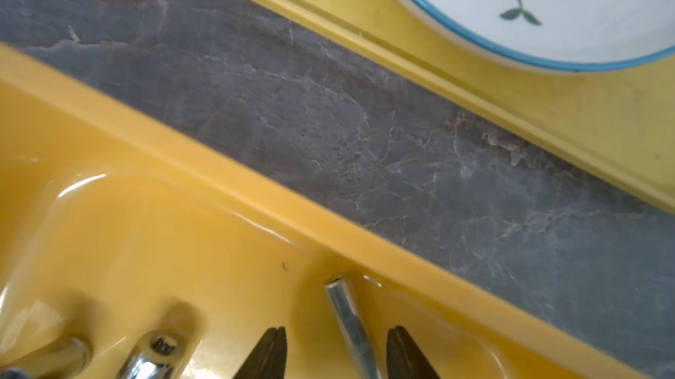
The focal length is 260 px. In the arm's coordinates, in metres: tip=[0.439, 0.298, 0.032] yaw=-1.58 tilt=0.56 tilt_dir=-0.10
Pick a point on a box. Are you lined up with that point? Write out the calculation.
Box: at (137, 244)
Spot straight below the gripper: (336, 332)
Gap right in the image ≈ -0.081 m
Gap up in the image ≈ 0.031 m
Image right, in the arm's axes = (cos(yaw), sin(yaw)) = (cos(-1.58), sin(-1.58)) = (-0.009, -1.000)
Image up, in the arm's axes = (-sin(yaw), cos(yaw)) = (1.000, -0.009)
Move = gap right × image right + gap up × image up = -0.081 × (-0.009, -1.000) + 0.031 × (1.000, -0.009) = (0.032, 0.081) m
Target = tip + move = (0.439, 0.298) + (0.032, 0.081) = (0.471, 0.379) m
Length of the move = √(0.032² + 0.081²) = 0.087 m
Lined up (within 0.02 m)? 0.087 ≥ 0.02, so no
